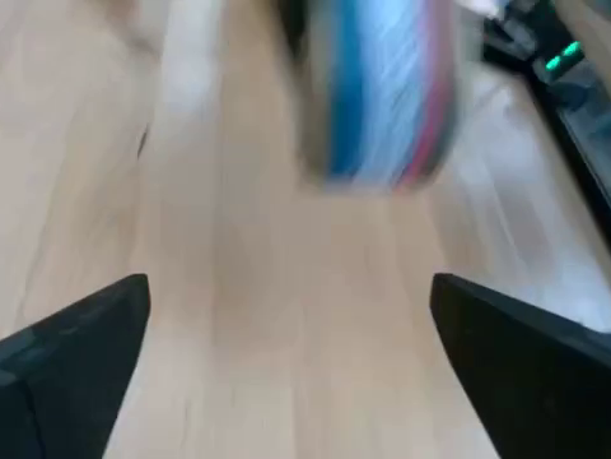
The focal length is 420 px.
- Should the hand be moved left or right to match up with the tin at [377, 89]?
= right
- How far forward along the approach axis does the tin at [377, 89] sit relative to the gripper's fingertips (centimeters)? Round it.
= 4
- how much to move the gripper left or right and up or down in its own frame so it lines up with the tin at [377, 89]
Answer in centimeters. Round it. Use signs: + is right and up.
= (3, 5)
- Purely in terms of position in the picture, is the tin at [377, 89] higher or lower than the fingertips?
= higher
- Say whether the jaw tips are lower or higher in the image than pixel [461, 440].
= higher
